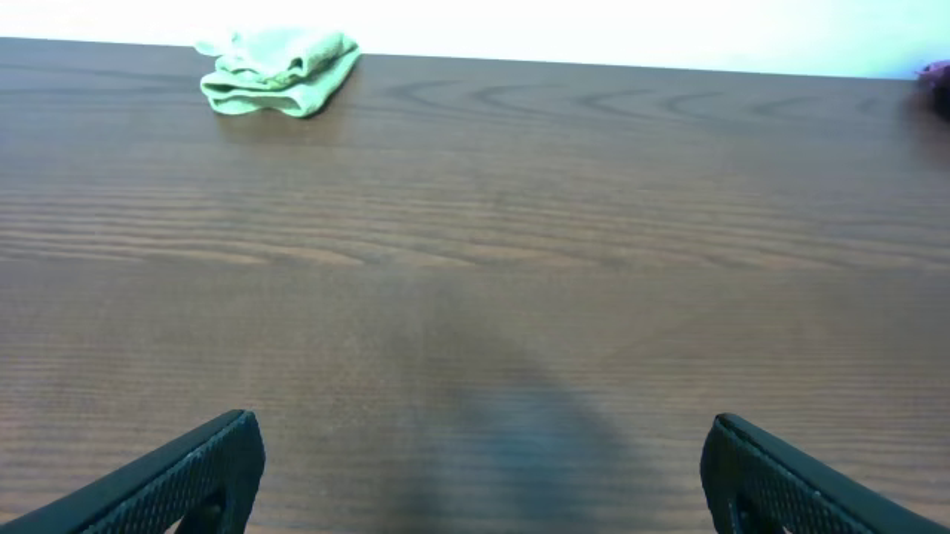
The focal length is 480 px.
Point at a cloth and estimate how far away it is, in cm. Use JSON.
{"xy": [282, 66], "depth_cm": 42.8}
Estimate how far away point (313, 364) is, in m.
0.263
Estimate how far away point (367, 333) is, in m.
0.280
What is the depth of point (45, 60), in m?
0.498
